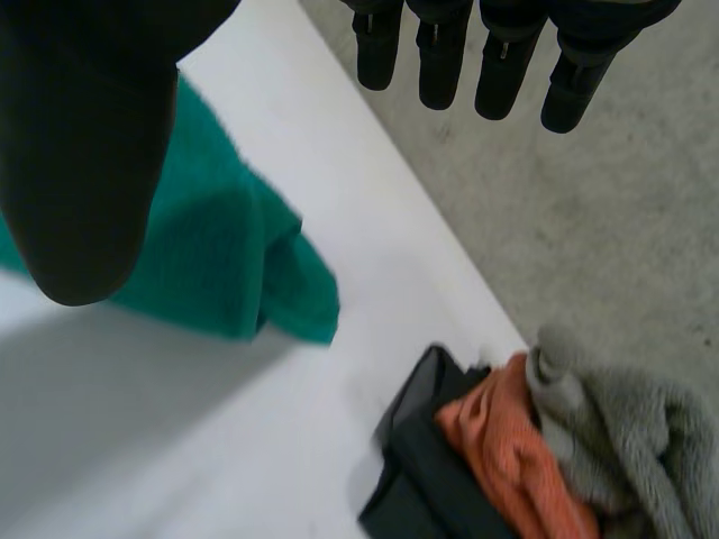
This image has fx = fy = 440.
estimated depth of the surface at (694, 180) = 53.7 cm
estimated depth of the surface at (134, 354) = 23.2 cm
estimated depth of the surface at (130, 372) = 22.6 cm
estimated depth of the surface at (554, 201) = 61.5 cm
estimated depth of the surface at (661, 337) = 60.4 cm
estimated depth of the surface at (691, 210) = 54.7 cm
